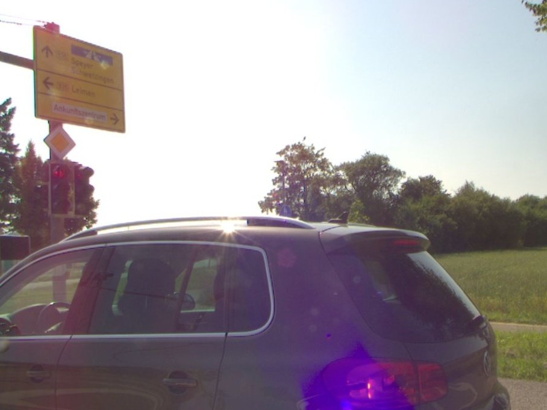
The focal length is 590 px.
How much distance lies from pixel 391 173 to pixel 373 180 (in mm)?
5335

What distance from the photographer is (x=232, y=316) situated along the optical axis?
8.12ft

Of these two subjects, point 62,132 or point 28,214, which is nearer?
point 62,132

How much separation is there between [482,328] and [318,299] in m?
0.86

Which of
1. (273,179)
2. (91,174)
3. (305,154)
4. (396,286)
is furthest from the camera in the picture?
(273,179)

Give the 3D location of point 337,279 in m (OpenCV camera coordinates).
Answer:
(0.26, 0.29, 2.34)

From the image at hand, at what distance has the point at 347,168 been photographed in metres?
49.1

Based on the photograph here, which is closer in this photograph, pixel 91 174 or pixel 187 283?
pixel 187 283

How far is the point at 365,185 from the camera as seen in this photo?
153 feet

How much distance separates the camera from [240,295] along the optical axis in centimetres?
252

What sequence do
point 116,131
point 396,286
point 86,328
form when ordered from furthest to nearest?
point 116,131 → point 86,328 → point 396,286

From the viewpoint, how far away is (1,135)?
62.9 m

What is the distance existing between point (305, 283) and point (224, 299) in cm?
36

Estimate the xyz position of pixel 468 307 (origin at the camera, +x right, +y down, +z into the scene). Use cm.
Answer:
(92, 47, 274)

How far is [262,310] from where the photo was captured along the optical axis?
7.62 ft

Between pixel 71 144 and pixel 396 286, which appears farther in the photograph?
pixel 71 144

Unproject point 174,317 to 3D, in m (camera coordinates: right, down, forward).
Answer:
(-0.44, 0.48, 2.60)

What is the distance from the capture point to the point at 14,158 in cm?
6294

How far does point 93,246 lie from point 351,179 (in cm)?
4520

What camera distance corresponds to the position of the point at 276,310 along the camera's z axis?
2.38m

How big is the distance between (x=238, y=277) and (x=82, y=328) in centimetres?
89

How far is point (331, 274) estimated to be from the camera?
2.38 meters

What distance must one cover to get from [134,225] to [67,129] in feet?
40.6
